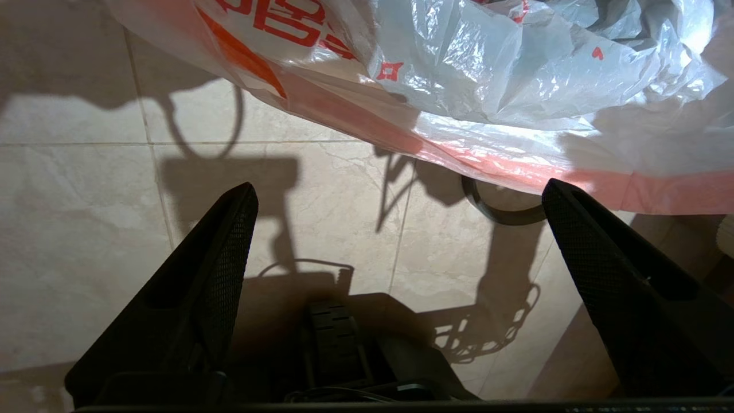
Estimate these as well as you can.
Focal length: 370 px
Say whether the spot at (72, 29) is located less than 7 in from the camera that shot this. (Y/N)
N
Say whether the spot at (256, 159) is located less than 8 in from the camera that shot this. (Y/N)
N
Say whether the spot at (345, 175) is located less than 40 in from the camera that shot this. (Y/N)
Y
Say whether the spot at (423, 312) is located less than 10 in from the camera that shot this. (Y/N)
N
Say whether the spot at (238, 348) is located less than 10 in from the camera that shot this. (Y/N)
N
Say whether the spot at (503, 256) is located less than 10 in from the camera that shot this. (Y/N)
N
